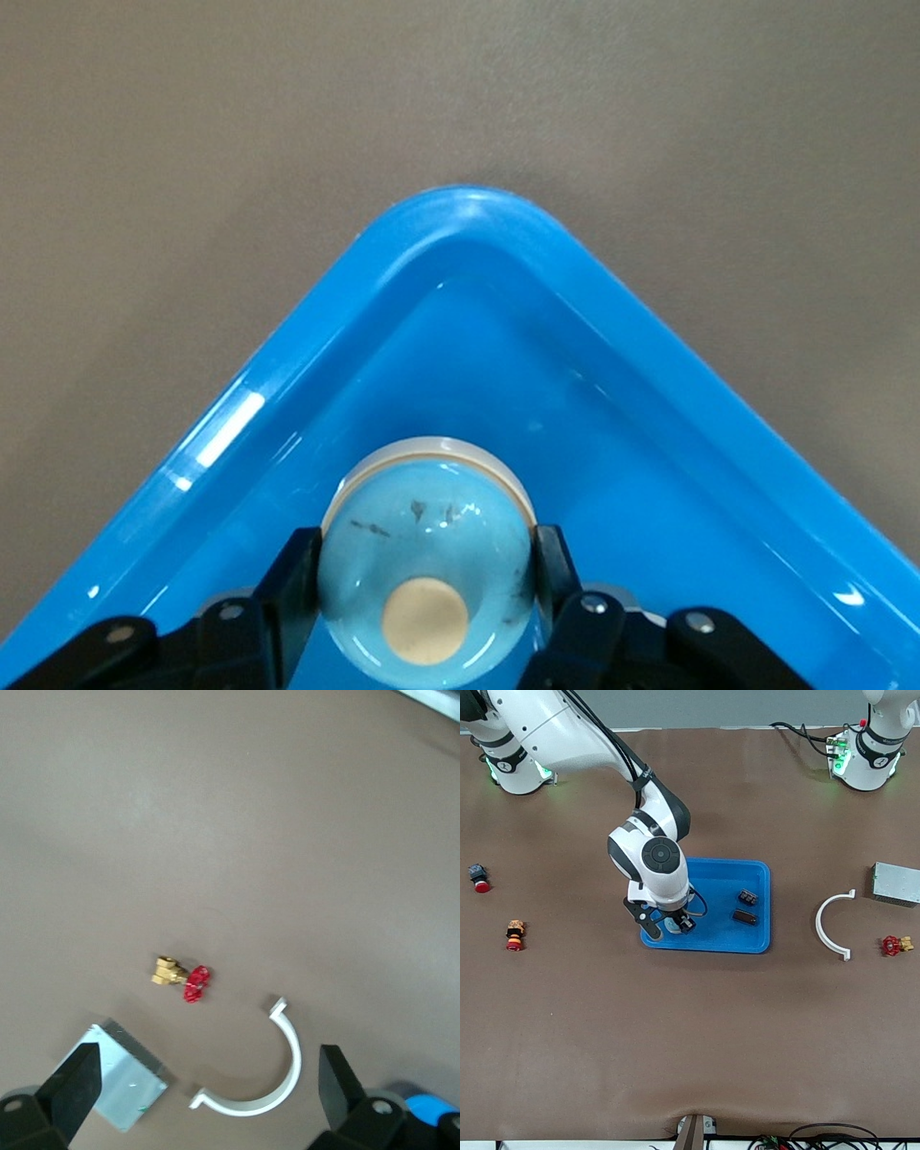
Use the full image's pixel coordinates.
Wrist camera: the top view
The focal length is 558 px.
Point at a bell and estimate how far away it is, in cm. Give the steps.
Position in the image: (429, 554)
Edges: (319, 563), (532, 563)
Apparent size = 532 − 319 = 213 px
True size ≈ 5.3 cm
Depth = focal length × true size / apparent size = 558 × 5.3 / 213 = 13.9 cm
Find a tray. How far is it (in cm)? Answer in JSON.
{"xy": [475, 218], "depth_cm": 14.9}
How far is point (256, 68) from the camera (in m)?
0.17
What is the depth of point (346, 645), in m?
0.14
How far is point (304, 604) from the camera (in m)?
0.14
